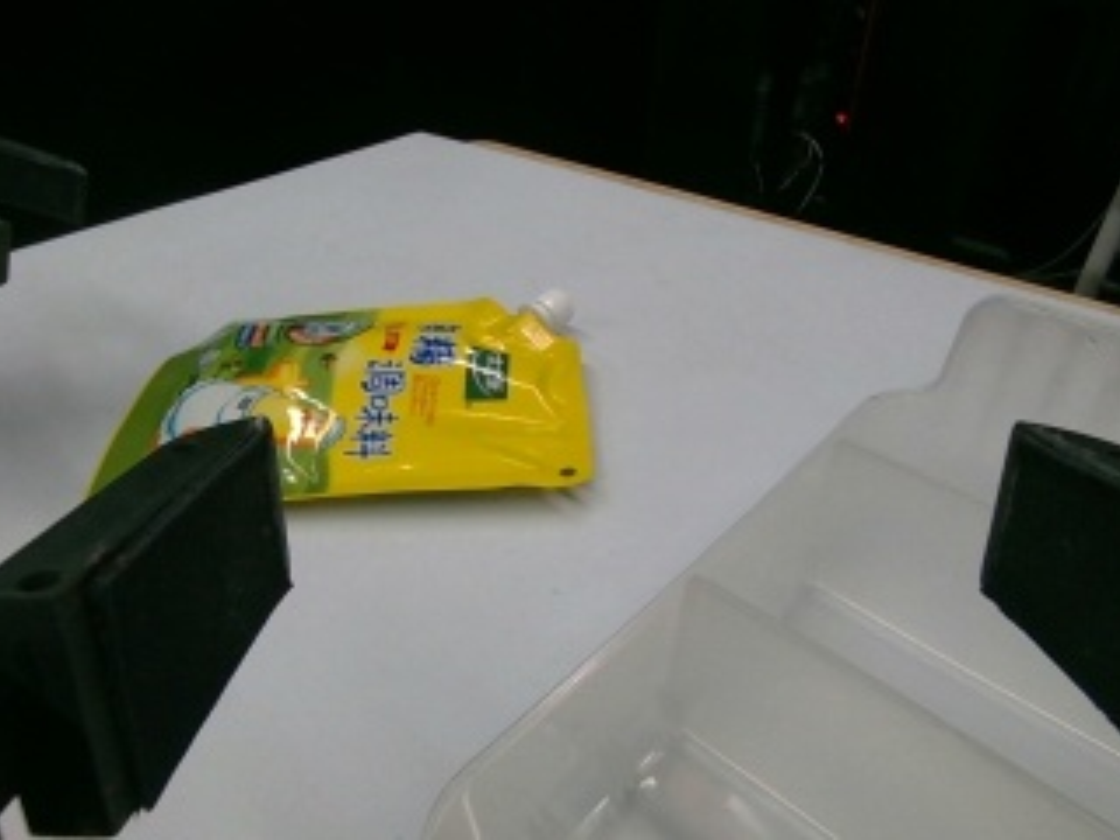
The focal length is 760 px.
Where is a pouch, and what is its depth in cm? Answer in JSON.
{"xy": [351, 404], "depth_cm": 32.9}
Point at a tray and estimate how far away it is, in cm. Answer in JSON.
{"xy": [1051, 348], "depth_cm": 22.7}
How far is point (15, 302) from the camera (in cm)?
45.1
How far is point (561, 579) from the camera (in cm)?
26.7
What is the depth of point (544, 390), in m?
0.336
